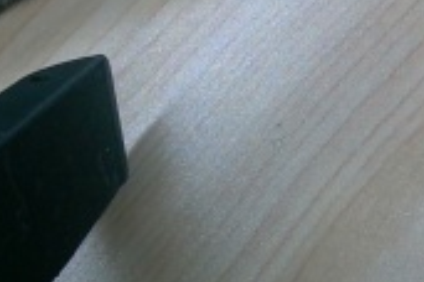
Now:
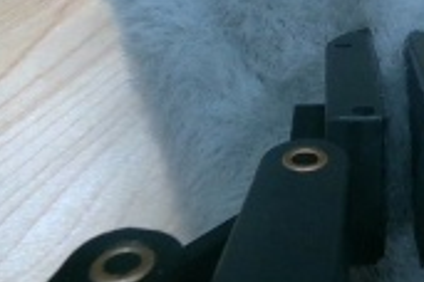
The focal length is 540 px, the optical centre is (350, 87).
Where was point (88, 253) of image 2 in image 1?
on the gripper
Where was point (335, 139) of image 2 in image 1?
on the gripper
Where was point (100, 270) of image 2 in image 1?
on the gripper
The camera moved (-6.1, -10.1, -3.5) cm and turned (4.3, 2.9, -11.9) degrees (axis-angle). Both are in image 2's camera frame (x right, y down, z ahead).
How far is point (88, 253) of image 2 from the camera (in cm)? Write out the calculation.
Same point in image 1: it moves with the camera, so can't triangulate
Estimated depth ≈ 6.1 cm
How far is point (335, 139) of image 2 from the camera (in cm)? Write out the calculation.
Same point in image 1: it moves with the camera, so can't triangulate
Estimated depth ≈ 8.5 cm
